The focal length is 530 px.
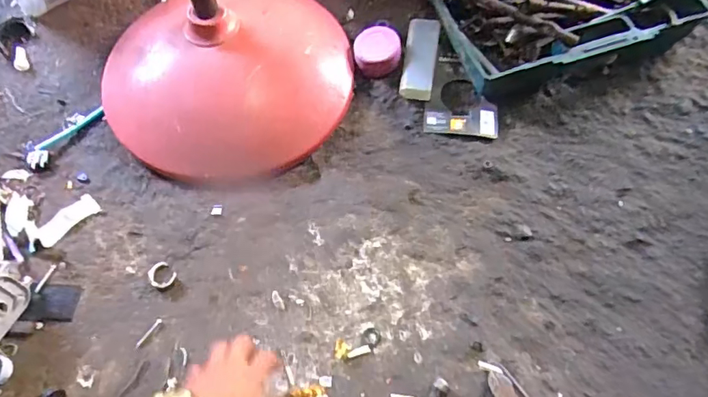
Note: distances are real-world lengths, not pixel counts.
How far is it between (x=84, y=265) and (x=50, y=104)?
0.29 metres

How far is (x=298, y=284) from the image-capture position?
2.410 ft

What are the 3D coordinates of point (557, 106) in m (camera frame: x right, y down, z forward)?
(0.322, -0.147, 0.844)

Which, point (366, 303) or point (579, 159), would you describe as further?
point (579, 159)

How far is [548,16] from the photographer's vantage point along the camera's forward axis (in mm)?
814

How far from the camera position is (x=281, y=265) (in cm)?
74.4

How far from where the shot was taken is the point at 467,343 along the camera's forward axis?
2.274 ft

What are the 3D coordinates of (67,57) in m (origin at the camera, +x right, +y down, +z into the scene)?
(-0.475, -0.234, 0.885)

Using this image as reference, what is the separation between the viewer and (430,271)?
740mm

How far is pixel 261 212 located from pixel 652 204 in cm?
56.7

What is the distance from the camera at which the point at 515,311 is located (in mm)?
716

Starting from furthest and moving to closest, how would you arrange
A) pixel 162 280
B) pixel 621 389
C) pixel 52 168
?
pixel 52 168
pixel 162 280
pixel 621 389

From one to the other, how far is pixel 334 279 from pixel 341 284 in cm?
1.2

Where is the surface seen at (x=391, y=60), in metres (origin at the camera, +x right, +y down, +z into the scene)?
(0.061, -0.222, 0.855)

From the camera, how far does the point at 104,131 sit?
2.756 feet

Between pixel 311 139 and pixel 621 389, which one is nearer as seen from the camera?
pixel 621 389

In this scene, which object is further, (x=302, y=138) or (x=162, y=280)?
(x=302, y=138)

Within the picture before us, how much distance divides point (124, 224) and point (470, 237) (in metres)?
0.50

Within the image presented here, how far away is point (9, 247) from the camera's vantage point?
2.419 ft

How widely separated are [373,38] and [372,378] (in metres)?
0.52

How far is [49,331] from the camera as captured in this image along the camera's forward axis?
71.2cm

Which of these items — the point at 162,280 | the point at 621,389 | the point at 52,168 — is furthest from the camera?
the point at 52,168

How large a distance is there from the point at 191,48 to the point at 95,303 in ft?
1.28
